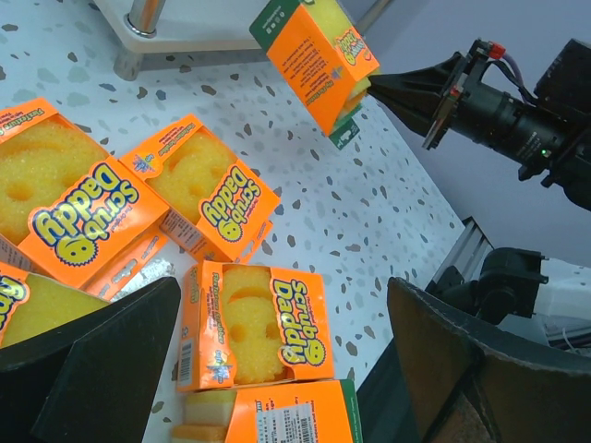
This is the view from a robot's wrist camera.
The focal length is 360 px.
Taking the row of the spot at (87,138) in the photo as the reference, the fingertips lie below it.
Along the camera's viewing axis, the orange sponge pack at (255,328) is 31.3 centimeters out.
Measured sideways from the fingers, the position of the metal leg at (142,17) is 14.0 centimeters left.
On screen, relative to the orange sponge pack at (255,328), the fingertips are higher.
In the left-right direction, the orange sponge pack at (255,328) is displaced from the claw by 3.2 centimeters left.
